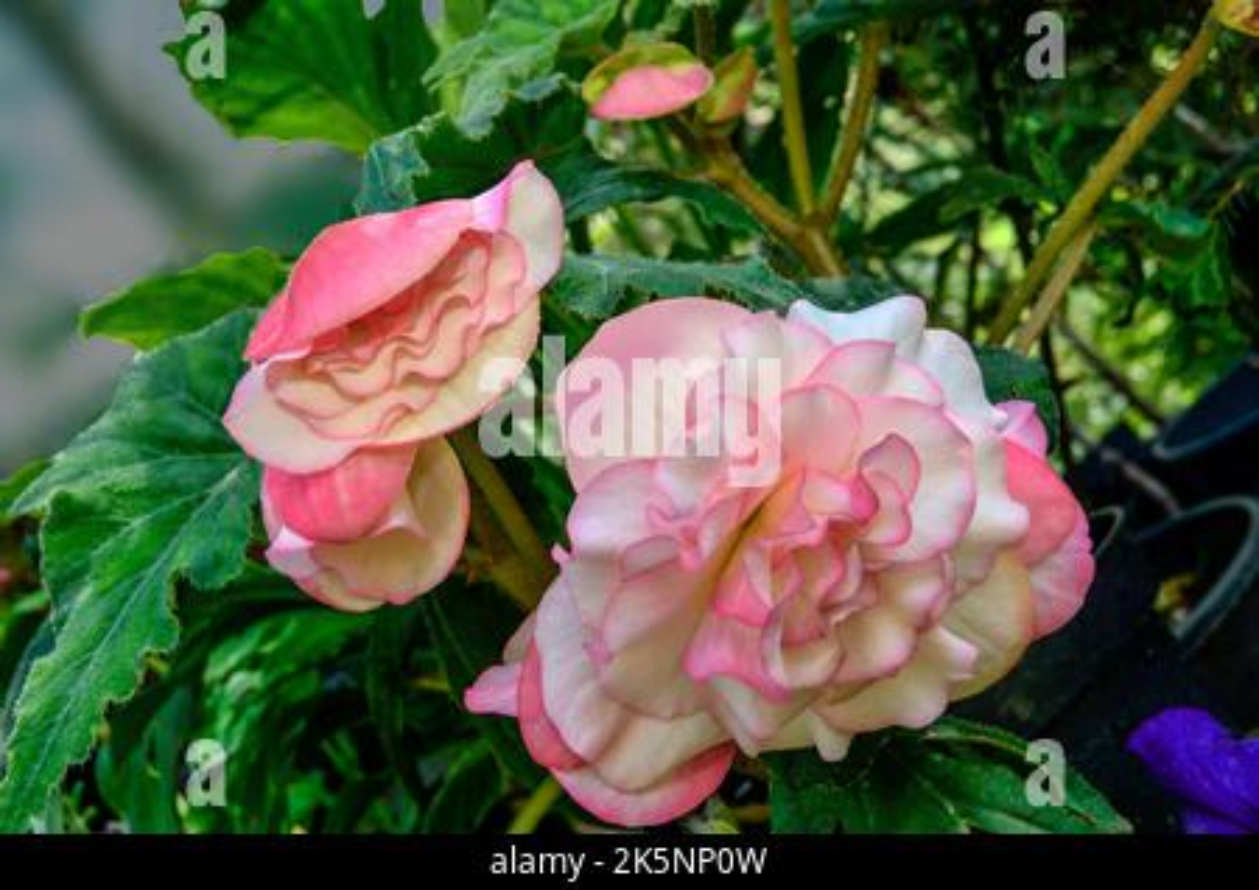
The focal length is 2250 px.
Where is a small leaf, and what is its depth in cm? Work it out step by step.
Location: (667, 281)
Endpoints: (552, 284), (807, 295)
Size in the image = √((807 − 552)² + (295 − 284)²) = 255 px
Physical size ≈ 5.0 cm
Depth = focal length × physical size ÷ size in the image = 2250 × 5.0 ÷ 255 = 44.1 cm
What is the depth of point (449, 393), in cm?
40.0
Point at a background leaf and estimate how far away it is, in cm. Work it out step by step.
Location: (930, 787)
Endpoints: (770, 782), (1126, 821)
Size in the image = √((1126 − 770)² + (821 − 782)²) = 358 px
Physical size ≈ 6.9 cm
Depth = focal length × physical size ÷ size in the image = 2250 × 6.9 ÷ 358 = 43.4 cm
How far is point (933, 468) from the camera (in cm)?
37.9
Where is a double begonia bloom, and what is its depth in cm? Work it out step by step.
Location: (784, 555)
Endpoints: (482, 712), (1030, 410)
Size in the image = √((1030 − 482)² + (712 − 410)²) = 626 px
Physical size ≈ 10.7 cm
Depth = focal length × physical size ÷ size in the image = 2250 × 10.7 ÷ 626 = 38.5 cm
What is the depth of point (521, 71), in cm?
50.0
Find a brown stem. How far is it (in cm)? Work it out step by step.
Location: (1106, 174)
Endpoints: (991, 340), (1215, 20)
Size in the image = √((1215 − 991)² + (340 − 20)²) = 391 px
Physical size ≈ 9.5 cm
Depth = focal length × physical size ÷ size in the image = 2250 × 9.5 ÷ 391 = 54.7 cm
